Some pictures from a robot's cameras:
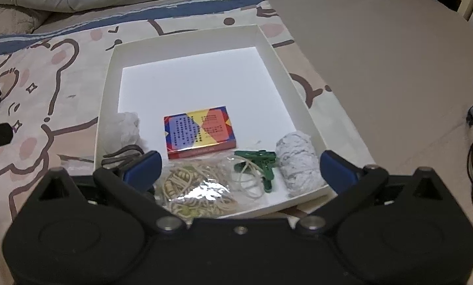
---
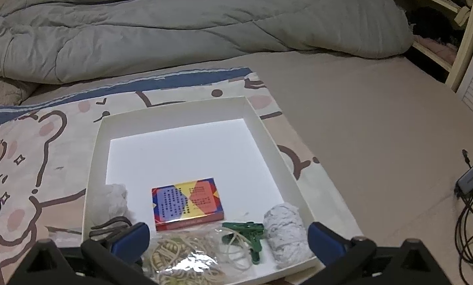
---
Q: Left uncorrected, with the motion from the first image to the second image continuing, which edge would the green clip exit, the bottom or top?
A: Bottom
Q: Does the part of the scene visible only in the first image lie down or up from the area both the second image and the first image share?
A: Down
